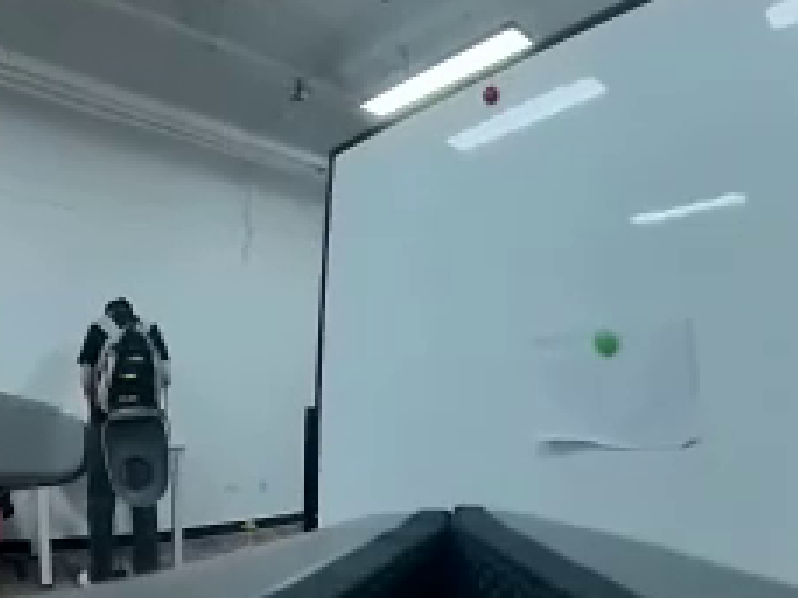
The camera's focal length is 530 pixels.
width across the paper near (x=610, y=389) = 145 millimetres
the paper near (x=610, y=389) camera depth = 601 millimetres
